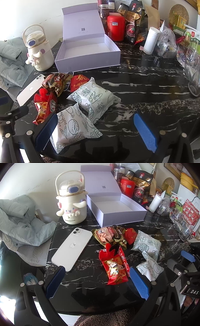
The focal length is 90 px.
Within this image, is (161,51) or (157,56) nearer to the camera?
(161,51)

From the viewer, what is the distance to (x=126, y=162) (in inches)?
4.79

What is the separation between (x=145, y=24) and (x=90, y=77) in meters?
0.515

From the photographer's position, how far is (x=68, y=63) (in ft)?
0.929

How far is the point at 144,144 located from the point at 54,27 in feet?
2.989

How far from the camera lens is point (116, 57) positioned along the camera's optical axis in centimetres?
30.5

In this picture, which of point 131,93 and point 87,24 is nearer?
point 131,93

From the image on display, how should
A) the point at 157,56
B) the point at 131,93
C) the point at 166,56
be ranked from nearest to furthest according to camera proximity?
the point at 131,93 < the point at 166,56 < the point at 157,56

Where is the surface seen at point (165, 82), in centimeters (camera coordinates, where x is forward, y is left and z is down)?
(26.5, -23.8, -0.1)

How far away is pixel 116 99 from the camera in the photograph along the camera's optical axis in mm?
203

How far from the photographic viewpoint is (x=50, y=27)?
608mm

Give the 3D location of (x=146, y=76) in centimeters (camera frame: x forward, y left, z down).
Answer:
(28.8, -16.1, -2.0)

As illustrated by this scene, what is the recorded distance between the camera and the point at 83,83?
0.242m

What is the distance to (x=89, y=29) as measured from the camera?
436 millimetres

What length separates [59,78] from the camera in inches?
9.14

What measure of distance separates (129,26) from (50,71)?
475mm

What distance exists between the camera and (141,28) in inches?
18.34

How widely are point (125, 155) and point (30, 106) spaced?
0.293 metres

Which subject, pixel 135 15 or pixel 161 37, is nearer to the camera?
pixel 161 37

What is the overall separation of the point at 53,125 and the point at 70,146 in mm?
106

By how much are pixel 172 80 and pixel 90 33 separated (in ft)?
1.455

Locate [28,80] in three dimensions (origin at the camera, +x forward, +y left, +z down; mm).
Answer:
(302, 305, -8)

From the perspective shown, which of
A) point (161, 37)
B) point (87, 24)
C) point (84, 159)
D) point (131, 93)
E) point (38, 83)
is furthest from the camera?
point (87, 24)
